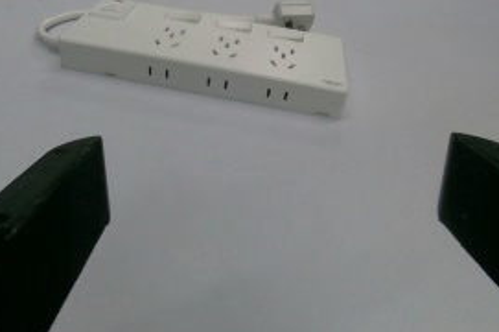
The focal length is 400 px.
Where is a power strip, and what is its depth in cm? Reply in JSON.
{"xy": [203, 59], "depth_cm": 28.9}
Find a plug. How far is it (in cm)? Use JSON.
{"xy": [295, 11], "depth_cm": 35.8}
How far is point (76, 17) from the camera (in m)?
0.37
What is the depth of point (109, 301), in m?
0.17
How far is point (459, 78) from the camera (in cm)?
36.4
